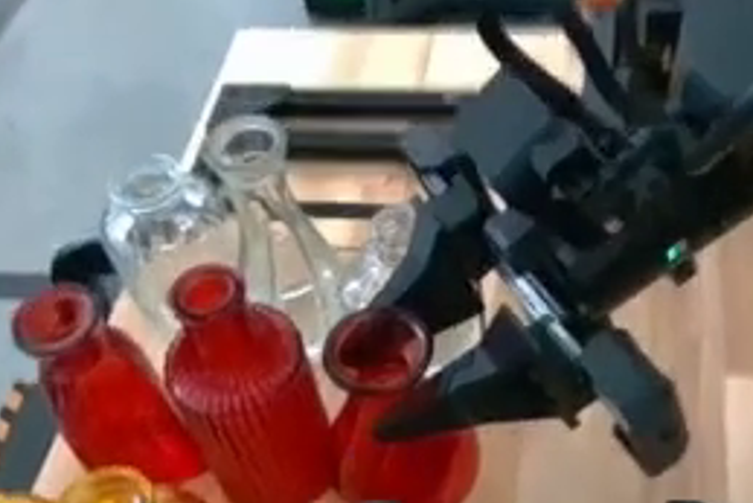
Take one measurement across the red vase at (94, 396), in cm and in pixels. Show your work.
Physical size ≈ 4.1 cm
Opposite edges: (59, 417), (147, 366)
Apparent size = sqrt((147 - 59)^2 + (417 - 366)^2) = 102 px
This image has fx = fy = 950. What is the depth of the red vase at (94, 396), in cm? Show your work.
Depth = focal length * physical size / apparent size = 950 * 4.1 / 102 = 38.2 cm
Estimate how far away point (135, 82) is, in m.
2.36
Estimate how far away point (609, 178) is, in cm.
33.6
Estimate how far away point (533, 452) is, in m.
0.62
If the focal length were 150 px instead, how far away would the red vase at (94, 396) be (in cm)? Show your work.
Depth = focal length * physical size / apparent size = 150 * 4.1 / 102 = 6.0 cm
